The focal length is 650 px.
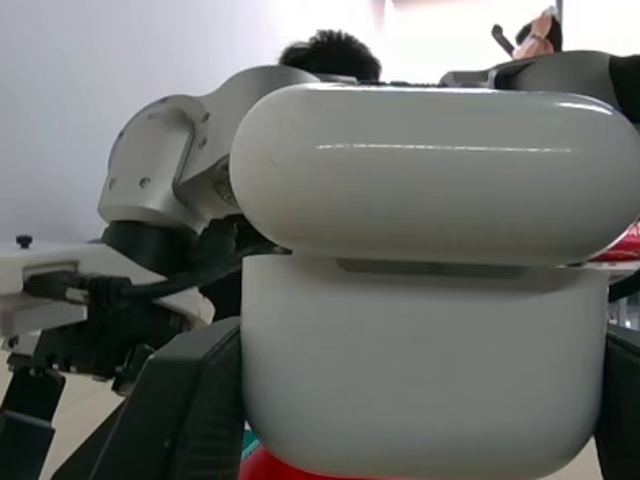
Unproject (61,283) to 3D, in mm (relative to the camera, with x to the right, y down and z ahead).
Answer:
(-89, 15, 228)

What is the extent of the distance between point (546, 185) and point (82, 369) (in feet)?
0.81

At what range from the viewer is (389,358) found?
0.276 feet

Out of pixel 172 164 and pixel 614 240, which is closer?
pixel 614 240

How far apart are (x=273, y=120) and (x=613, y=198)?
4.2 centimetres

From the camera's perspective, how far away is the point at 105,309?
0.842ft

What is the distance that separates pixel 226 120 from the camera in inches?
12.20

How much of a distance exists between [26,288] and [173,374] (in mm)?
161

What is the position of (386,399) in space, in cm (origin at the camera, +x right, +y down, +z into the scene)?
(0.9, 2.1, 8.4)

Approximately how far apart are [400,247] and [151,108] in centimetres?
28.4

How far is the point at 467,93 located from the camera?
0.08 metres

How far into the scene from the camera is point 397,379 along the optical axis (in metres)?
0.08

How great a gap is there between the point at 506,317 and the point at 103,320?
21.8cm

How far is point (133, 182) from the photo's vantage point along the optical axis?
31.2 centimetres

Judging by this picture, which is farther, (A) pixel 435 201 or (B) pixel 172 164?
(B) pixel 172 164

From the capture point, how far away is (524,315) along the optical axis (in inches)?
3.22

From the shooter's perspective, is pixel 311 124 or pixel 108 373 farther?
pixel 108 373

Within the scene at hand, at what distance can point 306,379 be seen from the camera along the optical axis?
0.09 meters

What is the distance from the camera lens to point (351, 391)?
0.09 meters

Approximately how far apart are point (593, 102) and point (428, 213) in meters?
0.03

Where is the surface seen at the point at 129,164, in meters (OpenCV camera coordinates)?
(-0.090, -0.036, 0.320)
